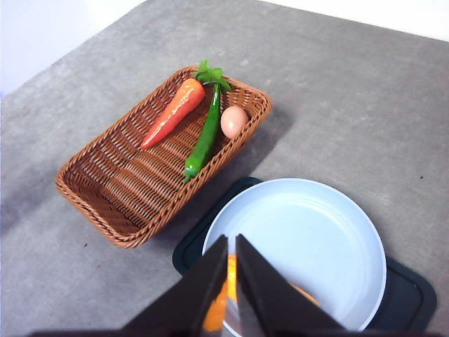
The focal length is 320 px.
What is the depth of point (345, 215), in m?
0.381
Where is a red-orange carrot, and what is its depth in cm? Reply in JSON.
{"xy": [191, 93], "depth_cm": 50.4}
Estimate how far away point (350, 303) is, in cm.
33.4
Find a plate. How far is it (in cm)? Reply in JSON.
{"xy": [313, 234], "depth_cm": 38.8}
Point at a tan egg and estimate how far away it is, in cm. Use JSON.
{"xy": [234, 117], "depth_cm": 47.4}
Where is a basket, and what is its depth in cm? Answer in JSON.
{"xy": [127, 187], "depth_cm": 48.4}
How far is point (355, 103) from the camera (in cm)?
51.3
